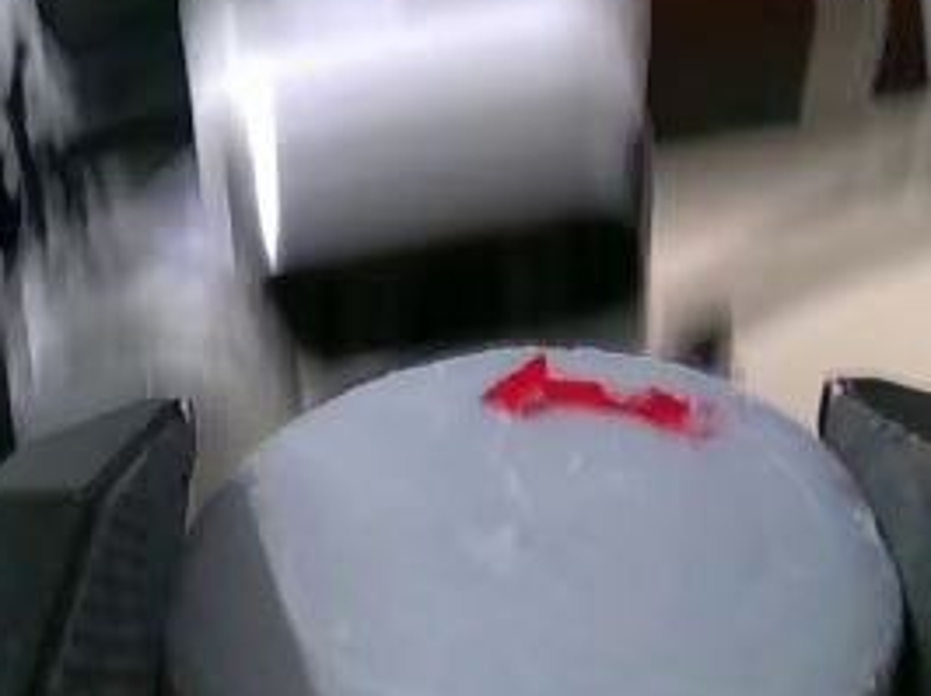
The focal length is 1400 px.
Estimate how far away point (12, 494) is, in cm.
7.9
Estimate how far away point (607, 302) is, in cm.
14.5
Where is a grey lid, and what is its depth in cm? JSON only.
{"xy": [533, 680], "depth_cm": 7.9}
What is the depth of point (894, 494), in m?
0.090
